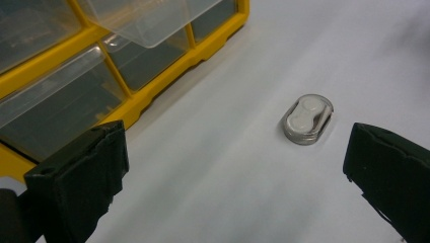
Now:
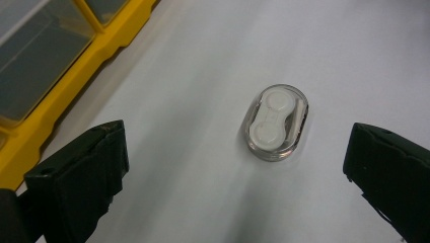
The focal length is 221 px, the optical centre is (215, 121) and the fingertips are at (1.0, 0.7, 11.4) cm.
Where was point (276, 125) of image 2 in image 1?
[307, 118]
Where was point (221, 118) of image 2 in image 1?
[267, 113]
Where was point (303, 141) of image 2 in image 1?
[327, 136]
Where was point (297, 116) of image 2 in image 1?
[323, 116]
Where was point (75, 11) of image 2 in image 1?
[183, 32]
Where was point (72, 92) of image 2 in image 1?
[167, 81]
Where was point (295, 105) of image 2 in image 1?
[323, 109]
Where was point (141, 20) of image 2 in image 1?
[218, 45]
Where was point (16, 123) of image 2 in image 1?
[133, 91]
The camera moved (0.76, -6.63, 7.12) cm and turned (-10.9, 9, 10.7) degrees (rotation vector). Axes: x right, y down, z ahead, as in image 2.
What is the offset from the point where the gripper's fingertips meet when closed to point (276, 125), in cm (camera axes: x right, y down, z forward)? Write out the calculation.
In image 1: (307, 118)
Lens distortion: small
With the camera's turn undone = (307, 118) rotated by (10.9, -9, -10.7) degrees = (265, 63)
Parallax in y = 63 - 125 = -62 px
Pixels from centre = 63 - 121 = -58 px
Depth = (focal length × move down - pixels from centre × move ahead) / parallax = (221 × (-6.63) - (-58) × 7.12) / (-62) = (-1465.23 - (-412.96)) / (-62) = -1052.27 / (-62) = 17.0 cm
Right of the camera = (x - centre x) × depth / focal length = (276 - 215) × 17.0 / 221 = 4.7 cm
Down from the camera = (y - centre y) × depth / focal length = (125 - 121) × 17.0 / 221 = 0.3 cm
Offset = (right, down, depth) - fingertips = (4.7, 0.3, 17.0) - (1.0, 0.7, 11.4) = (3.7, -0.4, 5.6) cm
Would closing now pinch that exact spot? no
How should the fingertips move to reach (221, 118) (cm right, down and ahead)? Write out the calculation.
In image 1: (267, 113)
Lens distortion: small
With the camera's turn undone = (267, 113) rotated by (10.9, -9, -10.7) degrees = (226, 64)
Parallax in y = 64 - 118 = -54 px
Pixels from centre = 64 - 121 = -57 px
Depth = (focal length × move down - pixels from centre × move ahead) / parallax = (221 × (-6.63) - (-57) × 7.12) / (-54) = (-1465.23 - (-405.84)) / (-54) = -1059.39 / (-54) = 19.6 cm
Right of the camera = (x - centre x) × depth / focal length = (221 - 215) × 19.6 / 221 = 0.5 cm
Down from the camera = (y - centre y) × depth / focal length = (118 - 121) × 19.6 / 221 = -0.3 cm
Offset = (right, down, depth) - fingertips = (0.5, -0.3, 19.6) - (1.0, 0.7, 11.4) = (-0.5, -1.0, 8.2) cm
Would closing now pinch that exact spot? no
